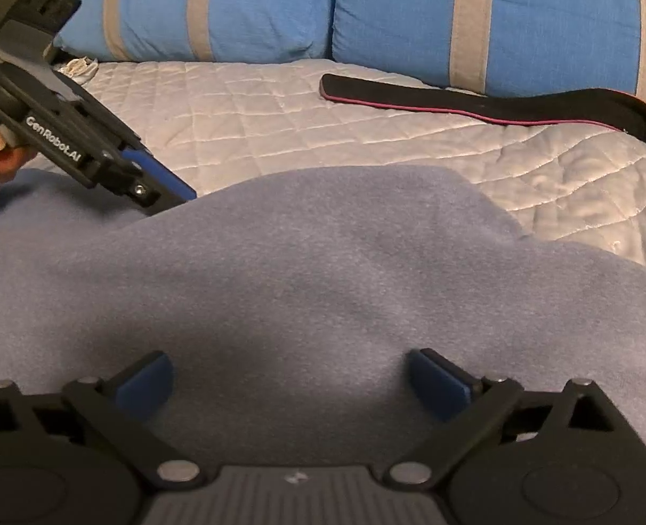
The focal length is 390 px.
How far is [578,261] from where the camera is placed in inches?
6.13

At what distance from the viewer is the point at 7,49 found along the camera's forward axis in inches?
5.45

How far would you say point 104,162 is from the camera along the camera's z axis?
0.168 meters

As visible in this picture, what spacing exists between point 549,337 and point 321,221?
0.112 meters

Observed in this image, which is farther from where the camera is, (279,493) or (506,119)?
(506,119)

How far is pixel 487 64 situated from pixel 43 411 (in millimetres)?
468

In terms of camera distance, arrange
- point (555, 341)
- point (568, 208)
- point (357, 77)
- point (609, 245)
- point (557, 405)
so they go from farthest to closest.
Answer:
point (357, 77)
point (568, 208)
point (609, 245)
point (555, 341)
point (557, 405)

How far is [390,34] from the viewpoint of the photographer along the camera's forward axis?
1.354 ft

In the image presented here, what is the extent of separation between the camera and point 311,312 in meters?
0.161

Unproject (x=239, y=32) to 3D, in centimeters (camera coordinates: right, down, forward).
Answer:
(-11.3, -32.8, 48.6)

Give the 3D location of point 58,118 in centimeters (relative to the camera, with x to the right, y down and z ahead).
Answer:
(-12.5, -7.0, 14.9)

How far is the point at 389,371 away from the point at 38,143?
0.187 metres

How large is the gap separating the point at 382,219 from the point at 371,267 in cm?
2.3

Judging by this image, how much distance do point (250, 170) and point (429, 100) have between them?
0.679 ft

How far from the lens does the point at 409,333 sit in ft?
0.524

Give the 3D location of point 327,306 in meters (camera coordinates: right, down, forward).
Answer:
(0.002, 0.018, 0.162)

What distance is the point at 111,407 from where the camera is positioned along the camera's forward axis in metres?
0.070

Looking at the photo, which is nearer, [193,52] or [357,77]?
[357,77]

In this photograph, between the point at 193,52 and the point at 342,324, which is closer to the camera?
the point at 342,324

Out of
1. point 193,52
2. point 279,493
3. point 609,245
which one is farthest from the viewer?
point 193,52

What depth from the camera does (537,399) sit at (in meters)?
0.082

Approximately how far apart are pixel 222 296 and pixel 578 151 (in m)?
0.313

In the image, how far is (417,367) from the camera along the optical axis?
13.2 centimetres
